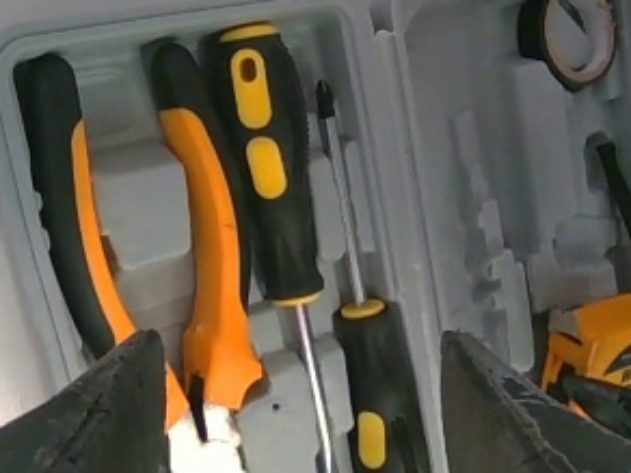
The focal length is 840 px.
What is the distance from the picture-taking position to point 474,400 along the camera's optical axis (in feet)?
0.396

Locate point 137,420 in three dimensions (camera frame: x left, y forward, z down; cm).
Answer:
(2.7, 12.6, 2.8)

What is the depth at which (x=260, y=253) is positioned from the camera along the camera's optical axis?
253mm

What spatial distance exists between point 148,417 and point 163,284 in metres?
0.116

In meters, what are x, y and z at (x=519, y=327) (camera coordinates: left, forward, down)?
(-0.076, 0.315, 0.034)

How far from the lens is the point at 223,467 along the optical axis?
9.85 inches

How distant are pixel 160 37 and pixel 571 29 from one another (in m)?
0.167

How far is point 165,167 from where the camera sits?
0.236 metres

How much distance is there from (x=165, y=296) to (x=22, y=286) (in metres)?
0.040

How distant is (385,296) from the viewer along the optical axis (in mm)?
277

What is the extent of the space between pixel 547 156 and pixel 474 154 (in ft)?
0.101

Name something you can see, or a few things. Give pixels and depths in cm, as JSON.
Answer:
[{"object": "grey case", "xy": [467, 195], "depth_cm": 30.9}, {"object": "pliers", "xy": [202, 249], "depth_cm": 24.2}]

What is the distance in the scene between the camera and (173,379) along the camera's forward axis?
236 mm

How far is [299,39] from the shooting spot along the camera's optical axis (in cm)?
25.7

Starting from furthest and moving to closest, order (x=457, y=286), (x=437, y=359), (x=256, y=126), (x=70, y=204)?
(x=457, y=286), (x=437, y=359), (x=256, y=126), (x=70, y=204)

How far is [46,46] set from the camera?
219 millimetres

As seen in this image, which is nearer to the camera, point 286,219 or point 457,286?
point 286,219

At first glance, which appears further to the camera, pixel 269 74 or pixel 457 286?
pixel 457 286
